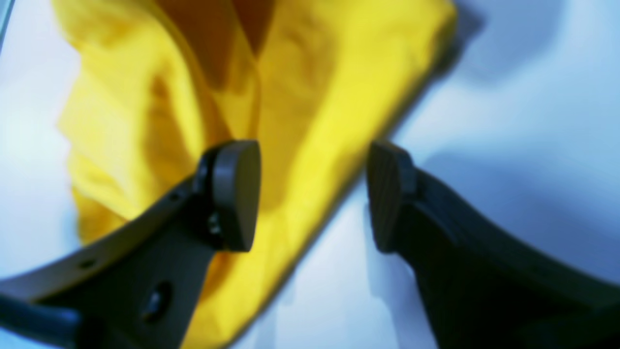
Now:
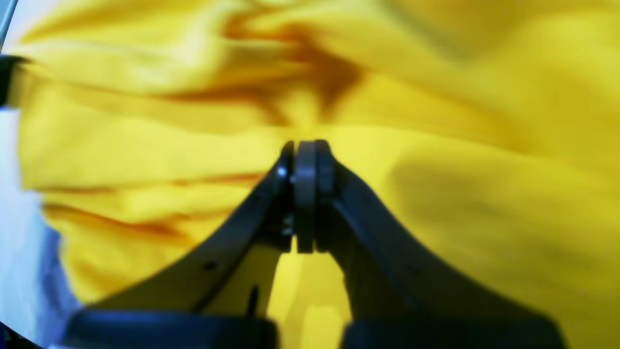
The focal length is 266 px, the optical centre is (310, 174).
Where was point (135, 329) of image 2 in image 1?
on the gripper
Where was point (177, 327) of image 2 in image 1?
on the gripper
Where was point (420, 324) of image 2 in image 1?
on the gripper
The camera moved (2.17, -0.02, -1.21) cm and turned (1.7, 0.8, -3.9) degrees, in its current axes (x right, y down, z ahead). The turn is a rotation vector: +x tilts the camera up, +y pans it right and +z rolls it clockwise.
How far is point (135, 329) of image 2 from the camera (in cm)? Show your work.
In image 1: it moves with the camera, so can't triangulate
Depth by eye ≈ 3.8 cm
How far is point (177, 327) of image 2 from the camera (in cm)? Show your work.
In image 1: it moves with the camera, so can't triangulate
Depth by eye ≈ 3.8 cm
